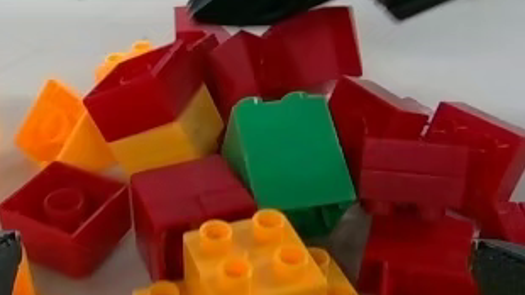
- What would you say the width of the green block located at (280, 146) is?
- Best guess: 3.2 cm.
